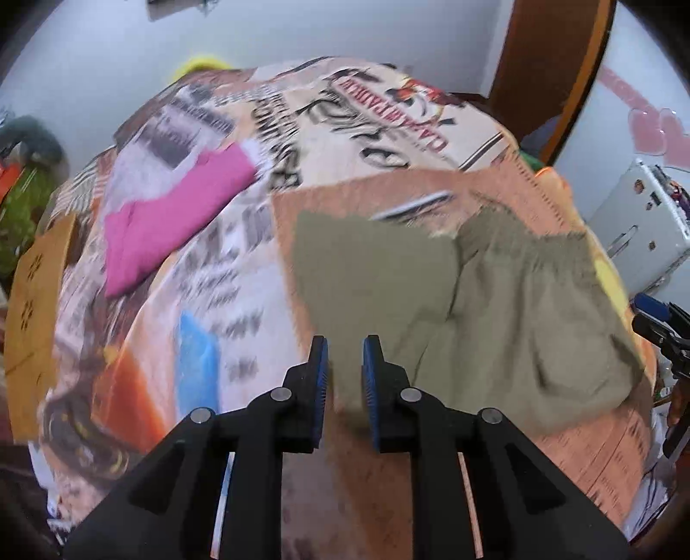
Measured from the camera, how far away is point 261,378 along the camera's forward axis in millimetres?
163

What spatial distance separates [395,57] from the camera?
123.4cm

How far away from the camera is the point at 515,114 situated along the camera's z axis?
149.7 cm

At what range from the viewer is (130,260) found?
0.246m

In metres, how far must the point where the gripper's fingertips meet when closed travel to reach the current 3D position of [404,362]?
0.051

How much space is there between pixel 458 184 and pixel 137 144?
0.613 m

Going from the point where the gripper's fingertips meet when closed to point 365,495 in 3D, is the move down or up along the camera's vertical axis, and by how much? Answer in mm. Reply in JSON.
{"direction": "down", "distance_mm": 85}

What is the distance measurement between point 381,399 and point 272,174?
0.282 meters

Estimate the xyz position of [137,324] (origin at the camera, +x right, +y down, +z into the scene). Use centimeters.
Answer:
(-19.7, 4.4, 19.0)

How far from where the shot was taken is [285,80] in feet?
1.498

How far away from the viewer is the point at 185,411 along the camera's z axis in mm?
151

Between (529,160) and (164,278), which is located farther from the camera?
(529,160)

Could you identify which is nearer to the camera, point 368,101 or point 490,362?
point 490,362

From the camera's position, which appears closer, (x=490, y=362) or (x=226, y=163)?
(x=490, y=362)

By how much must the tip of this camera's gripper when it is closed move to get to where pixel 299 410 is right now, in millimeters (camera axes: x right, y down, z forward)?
(-14, 7, -56)

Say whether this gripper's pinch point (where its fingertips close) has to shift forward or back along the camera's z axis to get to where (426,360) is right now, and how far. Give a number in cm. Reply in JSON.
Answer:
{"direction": "forward", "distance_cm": 2.9}

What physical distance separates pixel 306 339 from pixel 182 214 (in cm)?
22.3

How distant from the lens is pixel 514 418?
0.128m

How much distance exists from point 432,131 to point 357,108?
0.148 metres

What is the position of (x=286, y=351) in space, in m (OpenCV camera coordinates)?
(-0.042, 0.052, 0.178)

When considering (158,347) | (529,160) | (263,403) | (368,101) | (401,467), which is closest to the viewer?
(263,403)

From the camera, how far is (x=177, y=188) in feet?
1.049

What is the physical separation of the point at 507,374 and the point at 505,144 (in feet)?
1.351

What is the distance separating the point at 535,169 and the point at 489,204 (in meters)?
0.172

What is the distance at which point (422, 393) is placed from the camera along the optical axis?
0.075 metres

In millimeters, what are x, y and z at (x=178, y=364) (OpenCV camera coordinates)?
(-136, 70, 175)

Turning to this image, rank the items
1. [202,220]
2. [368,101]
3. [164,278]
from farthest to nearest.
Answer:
[368,101], [202,220], [164,278]
